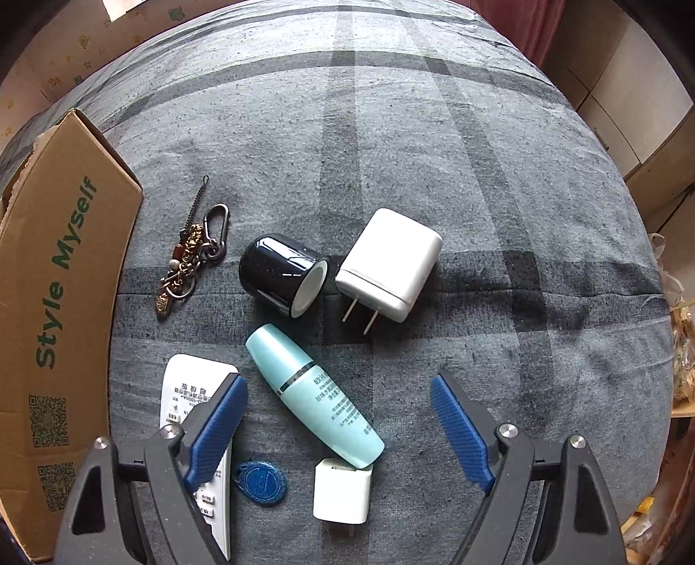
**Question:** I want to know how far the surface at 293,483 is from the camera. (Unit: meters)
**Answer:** Around 0.116 meters.

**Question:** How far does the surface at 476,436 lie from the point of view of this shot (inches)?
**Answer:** Around 2.6 inches.

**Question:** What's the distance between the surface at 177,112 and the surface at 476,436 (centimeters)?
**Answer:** Around 37.8 centimeters.

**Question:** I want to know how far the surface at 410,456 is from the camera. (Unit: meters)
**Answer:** Around 0.119 meters.

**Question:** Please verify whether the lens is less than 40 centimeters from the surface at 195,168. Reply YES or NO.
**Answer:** YES.

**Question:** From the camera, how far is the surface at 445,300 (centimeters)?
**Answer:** Around 14.9 centimeters.

